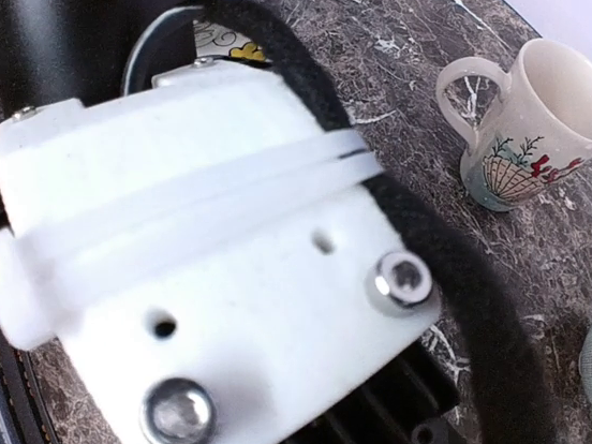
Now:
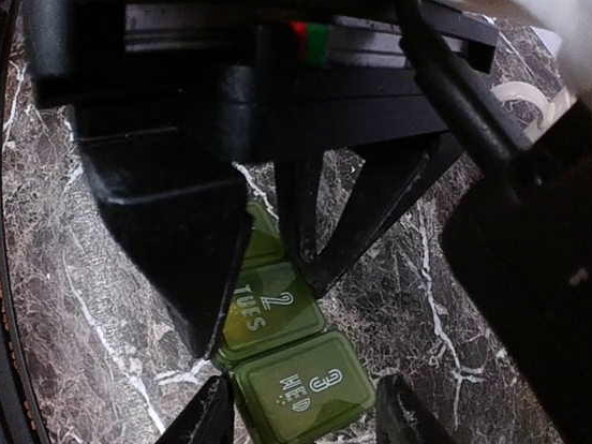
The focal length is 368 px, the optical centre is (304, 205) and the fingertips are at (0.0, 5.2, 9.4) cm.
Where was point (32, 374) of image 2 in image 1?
[46, 399]
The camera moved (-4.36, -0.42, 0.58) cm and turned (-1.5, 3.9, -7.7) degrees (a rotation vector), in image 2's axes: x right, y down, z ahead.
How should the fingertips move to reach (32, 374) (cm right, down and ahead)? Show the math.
Same point in image 1: (46, 399)
Lens distortion: too large to triangulate
Depth by eye ≈ 21.6 cm
Right of the camera ≈ -21.6 cm
Down from the camera ≈ 13.4 cm
From the fingertips = (right, down, depth) − fingertips = (-21.6, 13.4, 21.6) − (0.0, 5.2, 9.4) = (-21.6, 8.2, 12.2) cm
Between the fingers? no
